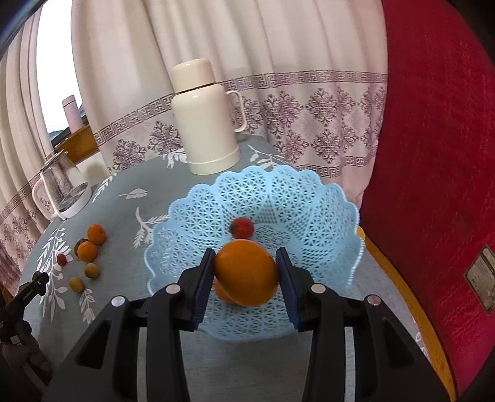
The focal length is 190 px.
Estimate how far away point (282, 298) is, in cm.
15.9
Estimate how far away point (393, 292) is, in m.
0.13
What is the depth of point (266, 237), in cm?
22.9
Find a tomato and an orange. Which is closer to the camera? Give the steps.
Tomato: at (241, 226), depth: about 22.2 cm
Orange: at (246, 272), depth: about 10.1 cm
Depths: 10.1 < 22.2
Answer: orange
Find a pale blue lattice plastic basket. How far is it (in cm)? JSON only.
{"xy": [303, 215], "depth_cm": 22.7}
